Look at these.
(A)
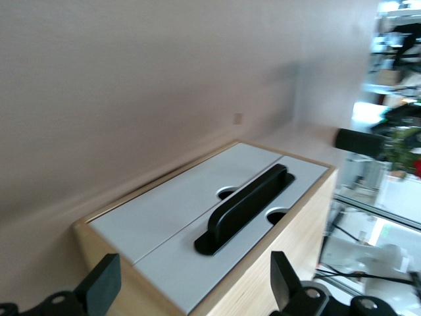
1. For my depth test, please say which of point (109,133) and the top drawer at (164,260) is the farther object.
point (109,133)
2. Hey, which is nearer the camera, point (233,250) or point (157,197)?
point (233,250)
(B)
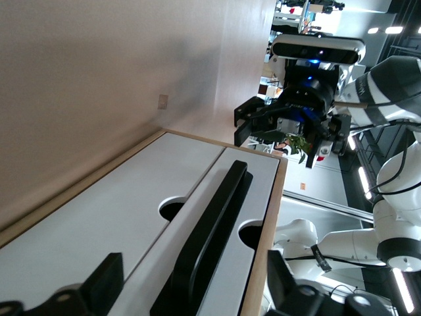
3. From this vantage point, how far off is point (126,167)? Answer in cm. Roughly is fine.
approx. 31 centimetres
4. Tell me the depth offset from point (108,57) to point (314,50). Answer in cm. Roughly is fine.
approx. 6 centimetres
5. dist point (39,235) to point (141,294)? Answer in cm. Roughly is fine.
approx. 11 centimetres
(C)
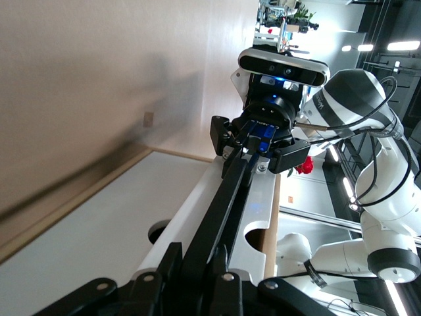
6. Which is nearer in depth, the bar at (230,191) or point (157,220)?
the bar at (230,191)
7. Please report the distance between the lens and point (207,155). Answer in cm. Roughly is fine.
approx. 82 centimetres
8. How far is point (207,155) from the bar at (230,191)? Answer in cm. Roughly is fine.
approx. 62 centimetres
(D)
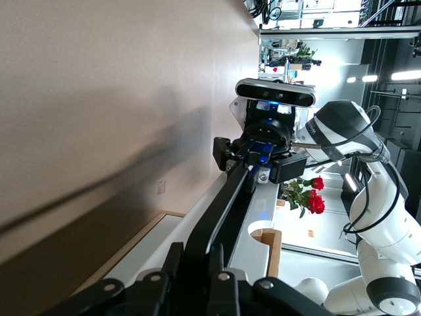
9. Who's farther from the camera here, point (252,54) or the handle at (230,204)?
point (252,54)
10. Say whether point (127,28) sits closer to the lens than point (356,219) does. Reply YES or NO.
YES
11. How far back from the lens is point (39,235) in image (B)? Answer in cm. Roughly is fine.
approx. 21 centimetres
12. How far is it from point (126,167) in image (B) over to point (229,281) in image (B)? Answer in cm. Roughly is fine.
approx. 19 centimetres
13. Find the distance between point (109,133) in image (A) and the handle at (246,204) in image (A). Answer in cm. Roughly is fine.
approx. 19 centimetres
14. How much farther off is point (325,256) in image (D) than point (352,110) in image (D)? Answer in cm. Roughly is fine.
approx. 125 centimetres
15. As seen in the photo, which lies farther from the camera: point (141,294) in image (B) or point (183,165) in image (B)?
point (183,165) in image (B)
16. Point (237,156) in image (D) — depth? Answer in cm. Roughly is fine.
approx. 29 centimetres
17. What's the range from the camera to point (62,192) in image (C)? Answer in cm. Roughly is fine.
approx. 25 centimetres
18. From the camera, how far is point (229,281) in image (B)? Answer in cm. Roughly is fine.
approx. 19 centimetres
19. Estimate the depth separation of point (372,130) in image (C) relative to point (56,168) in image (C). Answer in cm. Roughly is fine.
approx. 19 centimetres
